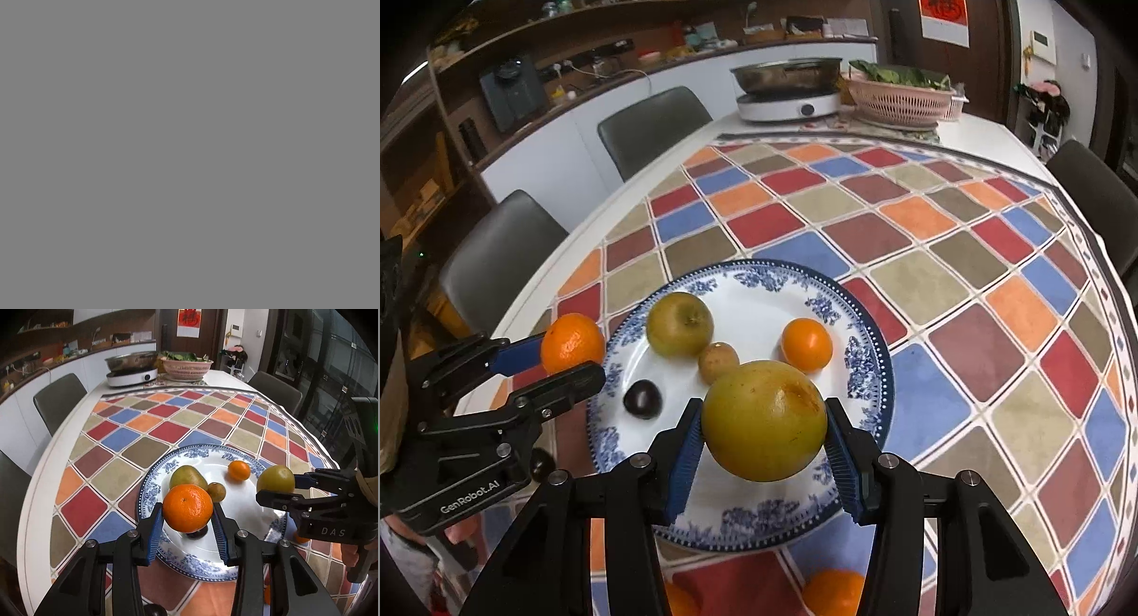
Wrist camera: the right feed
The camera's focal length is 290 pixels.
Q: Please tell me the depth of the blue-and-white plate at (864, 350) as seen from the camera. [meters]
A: about 0.181m
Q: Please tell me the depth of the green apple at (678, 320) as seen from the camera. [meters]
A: about 0.185m
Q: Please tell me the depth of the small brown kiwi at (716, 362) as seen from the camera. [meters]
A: about 0.182m
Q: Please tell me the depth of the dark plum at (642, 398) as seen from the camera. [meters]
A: about 0.177m
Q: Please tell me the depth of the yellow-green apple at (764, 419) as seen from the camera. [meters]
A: about 0.088m
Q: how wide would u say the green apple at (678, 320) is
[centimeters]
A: about 4.8cm
